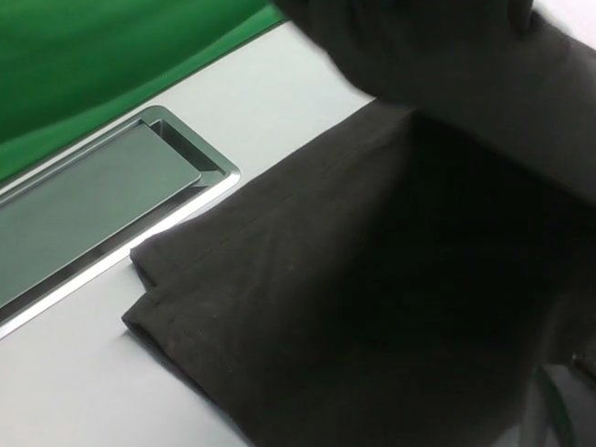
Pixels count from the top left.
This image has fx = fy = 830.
Please report the distance between the lens and the surface at (303,325). Answer in a sentence.

The surface at (303,325) sits 19.4 inches from the camera.

Please report the distance between the lens and the surface at (424,313). Answer in a sentence.

The surface at (424,313) sits 19.2 inches from the camera.

Please report the distance between the lens and the surface at (212,64). Answer in a sentence.

The surface at (212,64) sits 26.6 inches from the camera.

Please report the distance between the lens and the surface at (13,433). Answer in a sentence.

The surface at (13,433) sits 18.7 inches from the camera.

Please report the distance between the lens and the surface at (163,393). Answer in a sentence.

The surface at (163,393) sits 18.8 inches from the camera.

